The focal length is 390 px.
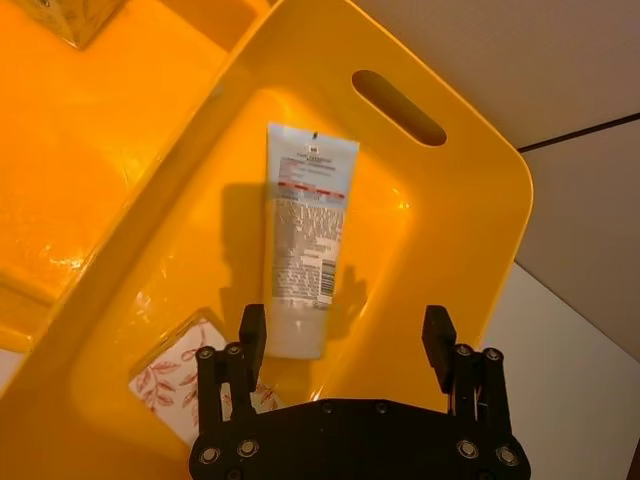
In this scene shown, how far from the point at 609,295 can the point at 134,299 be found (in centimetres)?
41.2

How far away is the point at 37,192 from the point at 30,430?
5.70 inches

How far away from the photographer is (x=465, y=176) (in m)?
0.291

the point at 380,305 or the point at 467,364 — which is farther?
the point at 380,305

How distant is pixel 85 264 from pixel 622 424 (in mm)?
586

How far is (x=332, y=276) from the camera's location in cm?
28.9

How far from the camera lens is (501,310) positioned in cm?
38.5

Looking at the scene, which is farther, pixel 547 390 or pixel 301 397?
pixel 547 390

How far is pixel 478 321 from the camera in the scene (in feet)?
0.804

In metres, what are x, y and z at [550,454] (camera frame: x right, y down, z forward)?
(0.248, 0.232, 0.421)

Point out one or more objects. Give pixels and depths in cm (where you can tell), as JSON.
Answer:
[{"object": "leaf-printed packet", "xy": [191, 375]}, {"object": "tube", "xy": [303, 240], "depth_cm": 28.4}]

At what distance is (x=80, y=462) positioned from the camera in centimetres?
21.7

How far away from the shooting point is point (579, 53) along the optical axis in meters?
0.181

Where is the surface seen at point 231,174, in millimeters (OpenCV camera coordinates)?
(-68, -50, 298)

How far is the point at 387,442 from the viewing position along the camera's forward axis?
0.361 feet

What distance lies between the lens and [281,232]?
0.284 m

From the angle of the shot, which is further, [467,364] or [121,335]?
[121,335]

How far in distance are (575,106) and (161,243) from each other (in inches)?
10.57
